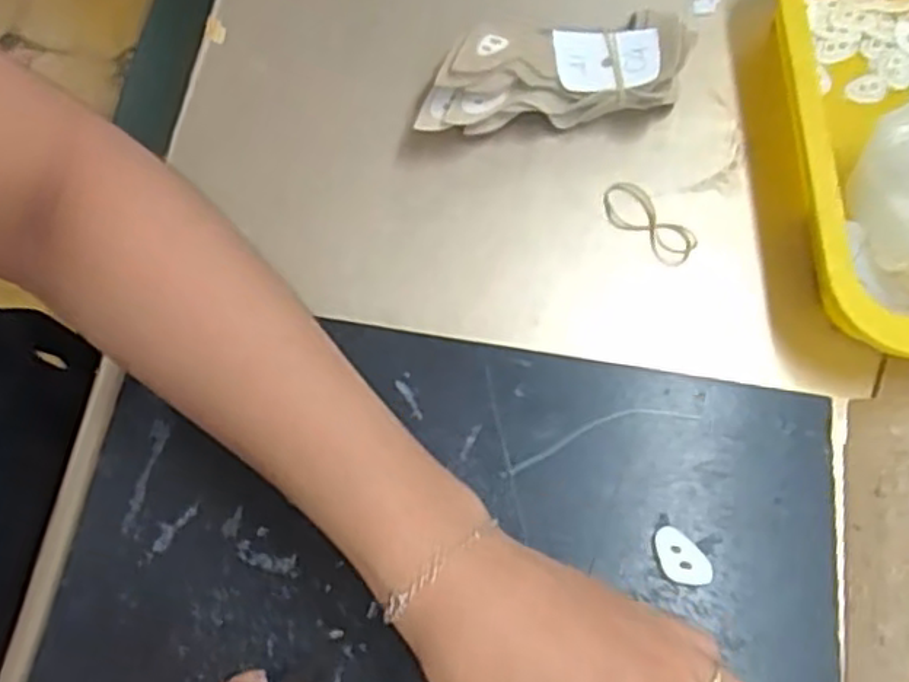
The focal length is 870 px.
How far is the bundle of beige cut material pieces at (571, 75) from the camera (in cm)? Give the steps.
Edges: (425, 91), (685, 64)
Actual size ~ 13.4 cm
Size in the image = sqrt((685 - 425)**2 + (91 - 64)**2) = 261 px
Distance from the camera = focal length * actual size / size in the image = 870 * 13.4 / 261 = 44.7 cm
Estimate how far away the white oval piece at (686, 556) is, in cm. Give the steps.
Edges: (655, 530), (707, 586)
Actual size ~ 3.0 cm
Size in the image = sqrt((707 - 655)**2 + (586 - 530)**2) = 76 px
Distance from the camera = focal length * actual size / size in the image = 870 * 3.0 / 76 = 34.3 cm
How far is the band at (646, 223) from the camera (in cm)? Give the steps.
Edges: (604, 191), (691, 255)
Actual size ~ 5.4 cm
Size in the image = sqrt((691 - 604)**2 + (255 - 191)**2) = 108 px
Distance from the camera = focal length * actual size / size in the image = 870 * 5.4 / 108 = 43.5 cm
